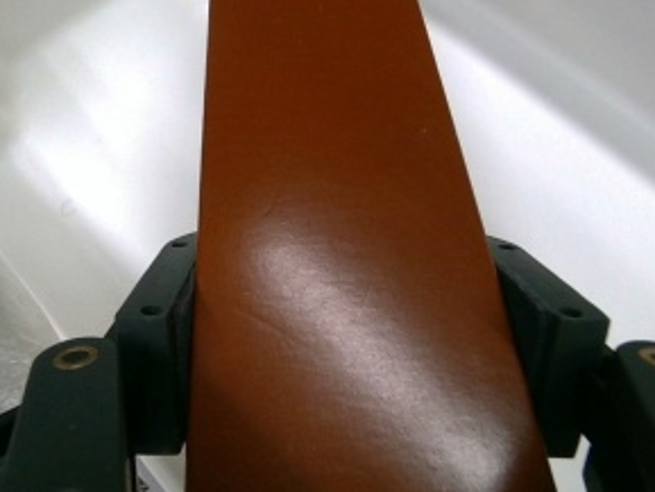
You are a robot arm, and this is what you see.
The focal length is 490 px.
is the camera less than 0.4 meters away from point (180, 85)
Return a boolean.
true
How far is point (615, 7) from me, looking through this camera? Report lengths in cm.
16.9 centimeters from the camera.
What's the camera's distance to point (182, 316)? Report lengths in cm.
That's 7.6 centimeters.
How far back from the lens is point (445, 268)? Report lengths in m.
Point (445, 268) sits about 0.087 meters away.
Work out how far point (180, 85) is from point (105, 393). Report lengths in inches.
approx 6.0 inches
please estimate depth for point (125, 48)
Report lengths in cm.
It's roughly 19.1 centimeters from the lens.
